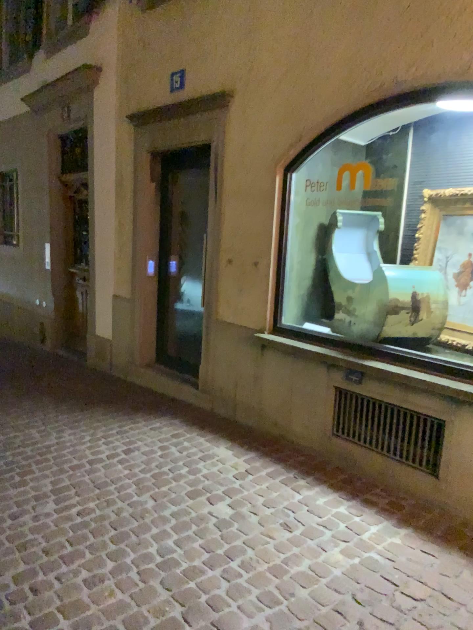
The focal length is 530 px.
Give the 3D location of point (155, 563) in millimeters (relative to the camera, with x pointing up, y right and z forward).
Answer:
(-1052, -331, 2162)

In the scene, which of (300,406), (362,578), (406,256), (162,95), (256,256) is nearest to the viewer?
(362,578)

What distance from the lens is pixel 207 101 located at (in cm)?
389

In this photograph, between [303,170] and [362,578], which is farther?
[303,170]

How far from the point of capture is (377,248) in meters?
3.16

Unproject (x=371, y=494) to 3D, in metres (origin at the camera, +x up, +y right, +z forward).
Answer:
(-0.97, 0.71, 2.73)

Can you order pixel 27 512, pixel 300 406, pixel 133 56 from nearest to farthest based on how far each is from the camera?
pixel 27 512
pixel 300 406
pixel 133 56

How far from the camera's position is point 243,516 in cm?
252

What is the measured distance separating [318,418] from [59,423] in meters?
1.85

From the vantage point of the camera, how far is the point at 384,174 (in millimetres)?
3811

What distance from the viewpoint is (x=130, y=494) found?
2723mm

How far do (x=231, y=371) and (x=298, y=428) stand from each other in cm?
72

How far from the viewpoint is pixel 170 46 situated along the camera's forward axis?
14.1 feet

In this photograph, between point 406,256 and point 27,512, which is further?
point 406,256

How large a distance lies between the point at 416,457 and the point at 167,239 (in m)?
3.03

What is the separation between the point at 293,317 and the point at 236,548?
186 centimetres

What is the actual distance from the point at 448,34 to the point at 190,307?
310cm

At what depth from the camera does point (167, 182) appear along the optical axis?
488 centimetres

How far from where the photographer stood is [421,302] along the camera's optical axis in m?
3.05

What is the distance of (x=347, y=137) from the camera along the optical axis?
3695mm

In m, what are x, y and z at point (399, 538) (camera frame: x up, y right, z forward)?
(-1.04, 0.73, 2.35)

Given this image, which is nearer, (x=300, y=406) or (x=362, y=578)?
(x=362, y=578)

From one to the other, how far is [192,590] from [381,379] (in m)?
1.51
